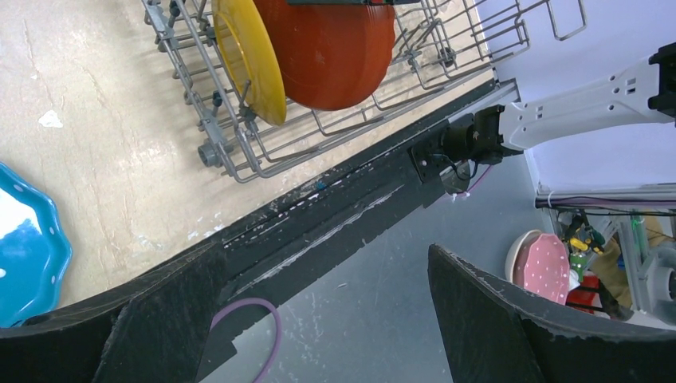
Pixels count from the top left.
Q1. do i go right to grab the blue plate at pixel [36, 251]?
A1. No

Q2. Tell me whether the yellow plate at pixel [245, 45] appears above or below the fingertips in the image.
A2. Above

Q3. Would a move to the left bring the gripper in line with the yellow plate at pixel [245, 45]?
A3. Yes

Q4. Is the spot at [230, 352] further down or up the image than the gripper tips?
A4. Down

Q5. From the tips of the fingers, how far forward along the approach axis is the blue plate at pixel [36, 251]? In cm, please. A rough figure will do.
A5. 9

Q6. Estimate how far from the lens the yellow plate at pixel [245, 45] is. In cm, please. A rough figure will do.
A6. 29

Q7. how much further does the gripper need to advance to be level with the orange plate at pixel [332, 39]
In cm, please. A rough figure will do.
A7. 19

